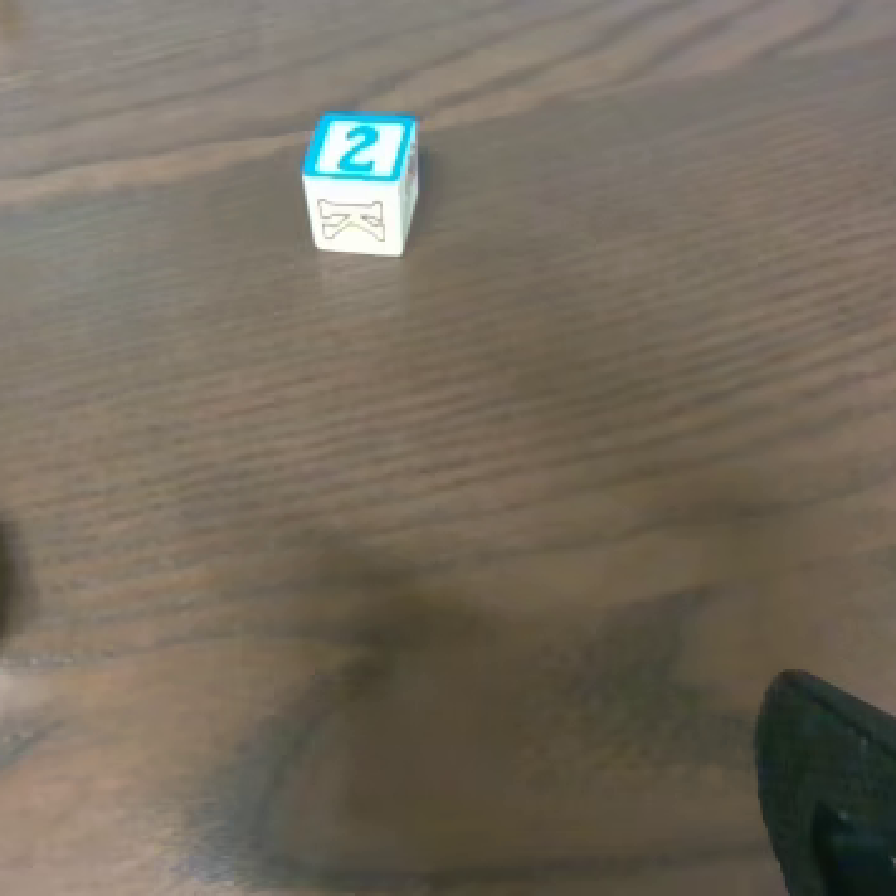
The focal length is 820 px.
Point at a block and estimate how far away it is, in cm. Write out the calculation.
Pixel: (358, 169)
Edge pixels: (359, 114), (359, 252)
Span in the image = 252 - 114 = 138 px
Physical span: about 4.1 cm
Depth = focal length * physical span / span in the image = 820 * 4.1 / 138 = 24.4 cm
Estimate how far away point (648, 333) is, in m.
0.232
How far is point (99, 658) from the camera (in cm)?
19.9
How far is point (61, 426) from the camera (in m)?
0.236
